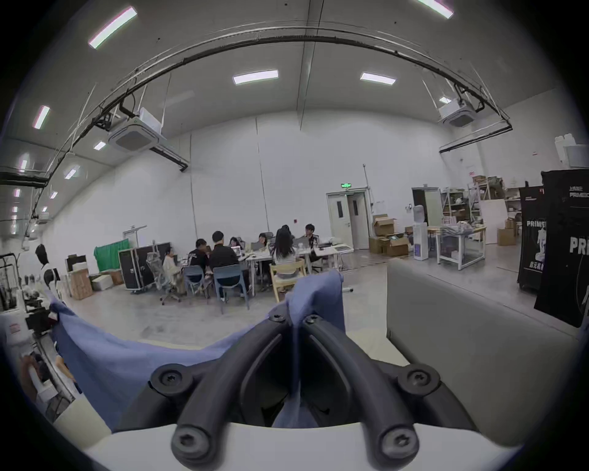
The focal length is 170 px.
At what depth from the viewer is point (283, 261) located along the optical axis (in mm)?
2519

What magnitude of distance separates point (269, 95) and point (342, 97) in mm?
2513

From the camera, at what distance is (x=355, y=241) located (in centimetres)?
633.0

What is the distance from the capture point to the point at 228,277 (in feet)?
8.454

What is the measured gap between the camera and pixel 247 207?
5560 mm

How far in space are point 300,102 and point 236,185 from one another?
11.581 ft

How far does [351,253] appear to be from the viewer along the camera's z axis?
19.427ft

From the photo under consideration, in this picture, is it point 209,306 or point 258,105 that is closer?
point 209,306

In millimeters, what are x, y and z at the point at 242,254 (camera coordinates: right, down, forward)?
(-1102, 387, 3636)

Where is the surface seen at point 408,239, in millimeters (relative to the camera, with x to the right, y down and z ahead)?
(3606, 105, 4752)

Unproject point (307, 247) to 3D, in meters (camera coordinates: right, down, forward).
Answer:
(0.268, 0.227, 3.504)

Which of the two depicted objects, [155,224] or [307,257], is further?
[155,224]

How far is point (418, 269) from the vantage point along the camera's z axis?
661 millimetres

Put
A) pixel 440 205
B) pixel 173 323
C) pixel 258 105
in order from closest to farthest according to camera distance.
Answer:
pixel 173 323, pixel 258 105, pixel 440 205

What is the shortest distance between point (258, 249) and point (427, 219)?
7003mm

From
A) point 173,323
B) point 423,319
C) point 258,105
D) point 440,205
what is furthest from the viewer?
point 440,205

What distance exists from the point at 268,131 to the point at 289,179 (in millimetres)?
1999

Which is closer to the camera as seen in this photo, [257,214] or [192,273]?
[192,273]

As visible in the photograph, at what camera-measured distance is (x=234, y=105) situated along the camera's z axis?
450.8 centimetres

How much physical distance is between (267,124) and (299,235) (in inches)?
163.65

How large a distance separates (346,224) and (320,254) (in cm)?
351.8

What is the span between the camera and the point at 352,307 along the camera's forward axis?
2.297 metres

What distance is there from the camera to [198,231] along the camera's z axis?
5.518 metres
